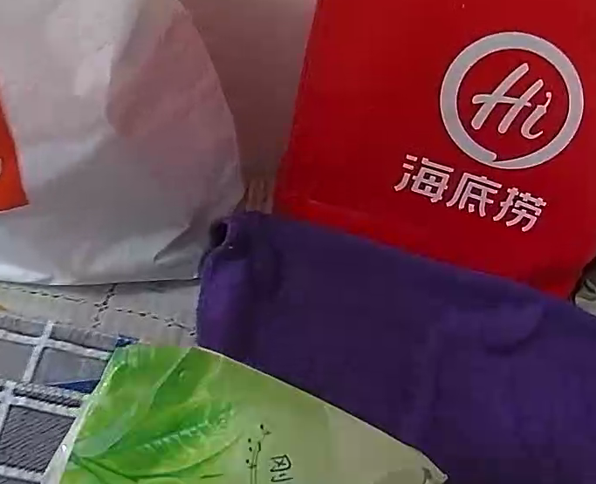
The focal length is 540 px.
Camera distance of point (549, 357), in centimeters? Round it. 34 cm
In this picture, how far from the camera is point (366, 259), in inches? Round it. 13 in
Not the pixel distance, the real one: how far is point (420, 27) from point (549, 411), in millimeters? 243 mm
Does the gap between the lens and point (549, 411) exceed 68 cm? no
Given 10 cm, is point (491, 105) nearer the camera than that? no
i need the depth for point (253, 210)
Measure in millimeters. 324 mm
